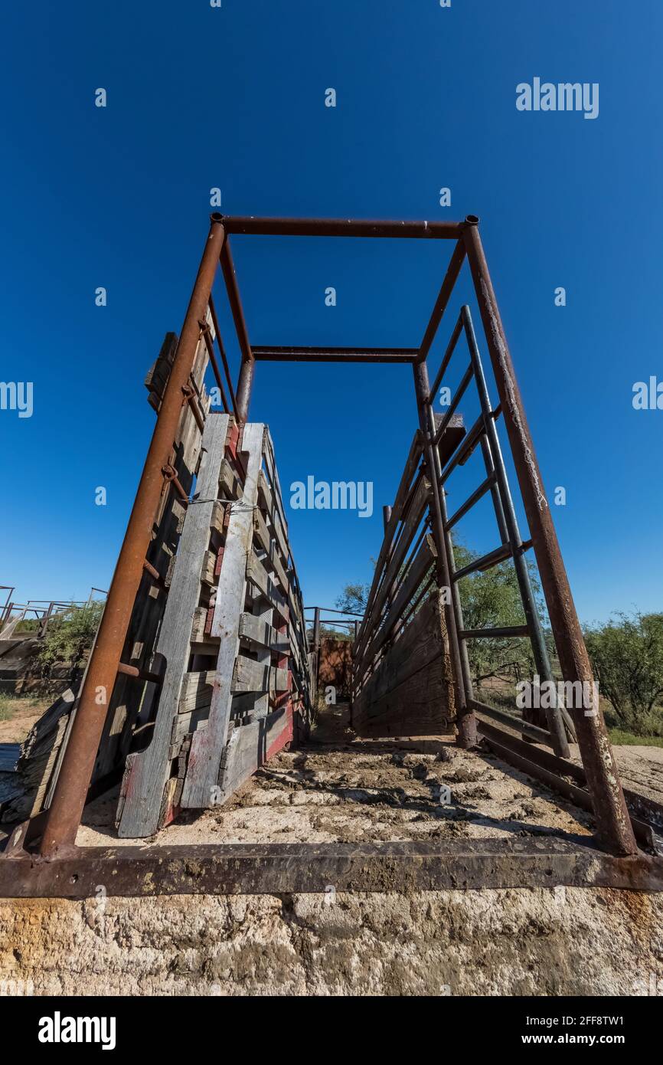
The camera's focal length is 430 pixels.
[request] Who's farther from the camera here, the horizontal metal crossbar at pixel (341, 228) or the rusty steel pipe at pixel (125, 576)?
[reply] The horizontal metal crossbar
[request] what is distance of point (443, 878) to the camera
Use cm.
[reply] Approx. 103cm
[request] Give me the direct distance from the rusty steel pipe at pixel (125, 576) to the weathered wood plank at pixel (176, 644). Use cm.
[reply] Approx. 29cm
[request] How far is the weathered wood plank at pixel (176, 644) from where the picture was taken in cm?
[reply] Approx. 149cm
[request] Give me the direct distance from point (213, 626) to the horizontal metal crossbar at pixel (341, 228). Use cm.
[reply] Approx. 213cm
